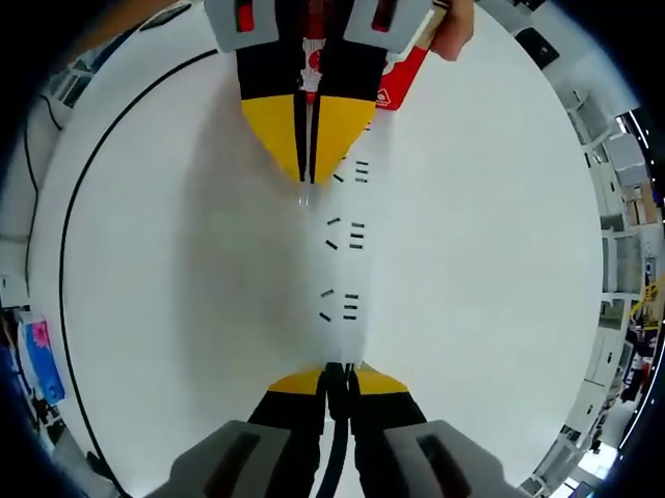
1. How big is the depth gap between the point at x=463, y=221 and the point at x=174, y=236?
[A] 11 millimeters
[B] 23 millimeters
[B]
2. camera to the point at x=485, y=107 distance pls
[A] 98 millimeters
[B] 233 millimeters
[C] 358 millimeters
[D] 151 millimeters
[D]
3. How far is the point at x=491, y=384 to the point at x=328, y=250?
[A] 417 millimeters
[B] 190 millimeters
[B]
